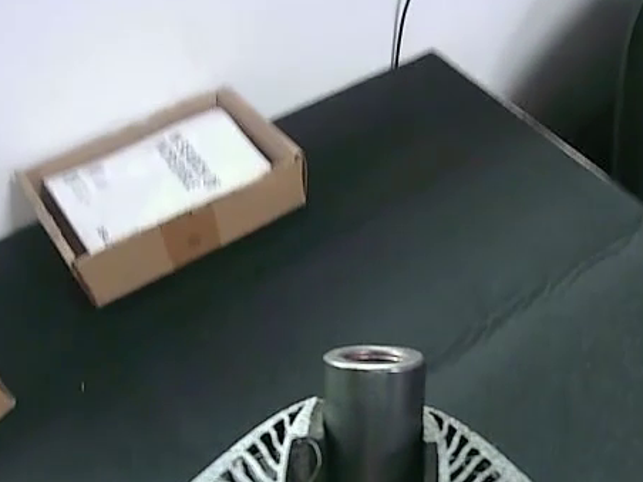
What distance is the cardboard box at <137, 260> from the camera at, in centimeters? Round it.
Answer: 47
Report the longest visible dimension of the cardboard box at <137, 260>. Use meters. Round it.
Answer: 0.19
